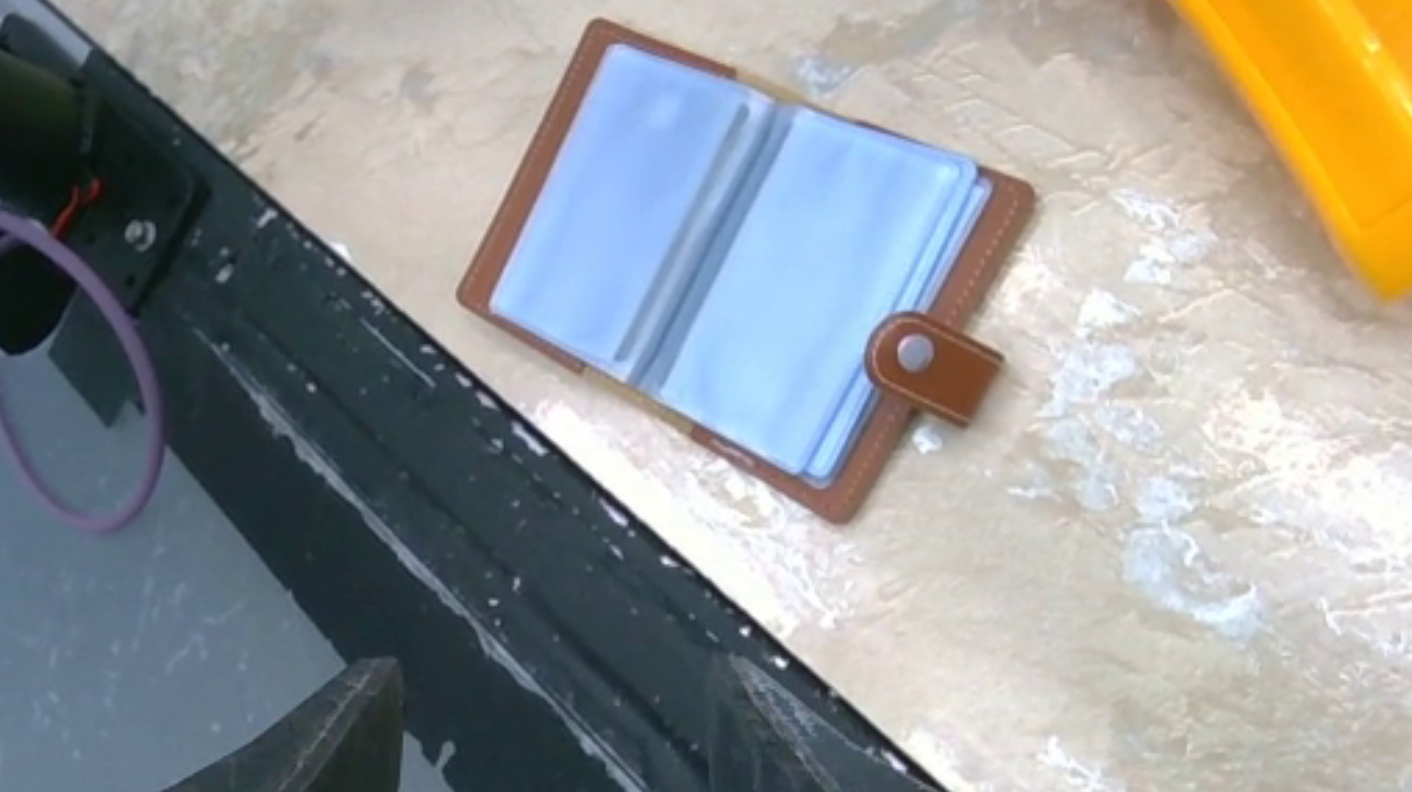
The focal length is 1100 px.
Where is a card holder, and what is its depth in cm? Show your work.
Pixel: (676, 248)
Edge pixels: (681, 423), (833, 117)
Apparent span = sqrt((833 - 681)^2 + (423 - 117)^2) = 342 px
Physical span: about 9.6 cm
Distance = focal length * physical span / apparent span = 1100 * 9.6 / 342 = 30.9 cm
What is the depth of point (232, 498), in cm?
44.3
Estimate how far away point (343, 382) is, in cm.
41.9
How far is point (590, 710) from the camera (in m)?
0.350
